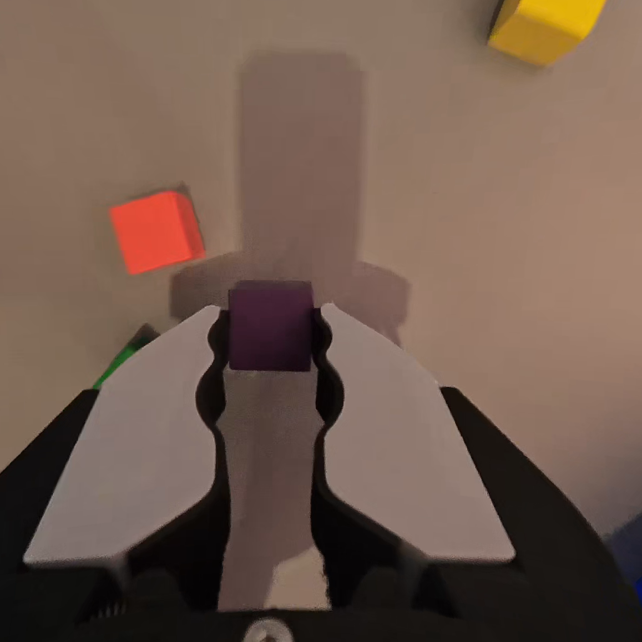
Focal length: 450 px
From the look of it, the surface at (215, 142) is 0.18 m from the camera.
From the look of it, the surface at (545, 9) is 0.16 m from the camera.
From the look of it, the surface at (246, 153) is 0.18 m from the camera.
From the look of it, the surface at (54, 206) is 0.18 m from the camera.
From the look of it, the surface at (262, 296) is 0.13 m from the camera.
From the look of it, the surface at (259, 597) is 0.21 m from the camera.
